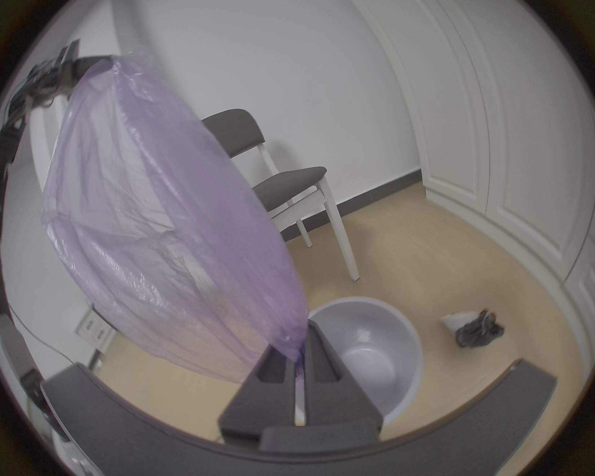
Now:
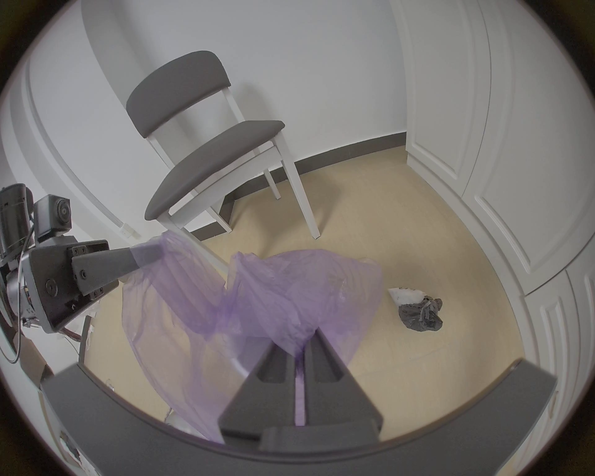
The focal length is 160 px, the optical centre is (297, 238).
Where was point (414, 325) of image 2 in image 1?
[478, 341]
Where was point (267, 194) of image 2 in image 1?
[298, 243]
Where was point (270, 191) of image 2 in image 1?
[301, 240]
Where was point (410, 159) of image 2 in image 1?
[429, 193]
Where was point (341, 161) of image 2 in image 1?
[365, 206]
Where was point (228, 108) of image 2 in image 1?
[263, 162]
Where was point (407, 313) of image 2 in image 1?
[468, 332]
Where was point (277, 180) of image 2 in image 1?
[310, 228]
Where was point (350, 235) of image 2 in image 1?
[390, 273]
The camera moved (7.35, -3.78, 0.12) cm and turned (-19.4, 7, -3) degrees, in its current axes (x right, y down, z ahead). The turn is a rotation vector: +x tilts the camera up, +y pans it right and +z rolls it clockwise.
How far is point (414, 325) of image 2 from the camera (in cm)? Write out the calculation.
In image 1: (478, 341)
Lens distortion: too large to triangulate
Depth ≈ 27.4 cm
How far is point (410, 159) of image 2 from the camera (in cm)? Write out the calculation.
In image 1: (429, 193)
Lens distortion: too large to triangulate
Depth ≈ 67.1 cm
